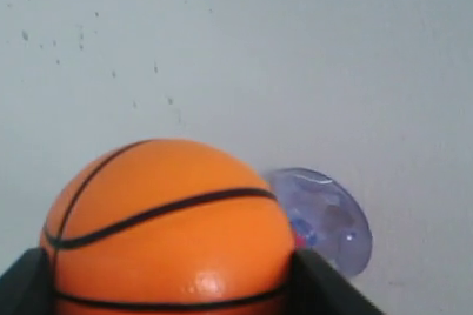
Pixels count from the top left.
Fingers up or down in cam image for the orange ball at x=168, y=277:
up
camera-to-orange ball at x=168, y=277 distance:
99mm
